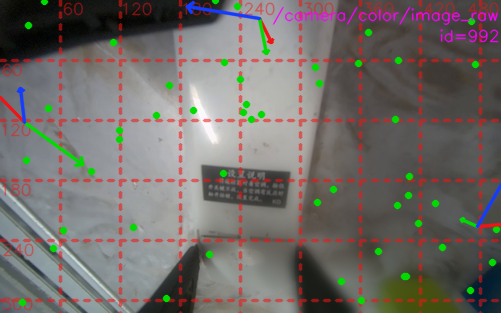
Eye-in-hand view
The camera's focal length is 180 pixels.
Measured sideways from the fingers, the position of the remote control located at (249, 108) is 2mm to the right.
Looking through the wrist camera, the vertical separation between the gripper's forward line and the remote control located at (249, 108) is 73mm up.
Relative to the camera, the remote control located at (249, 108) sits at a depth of 65mm.
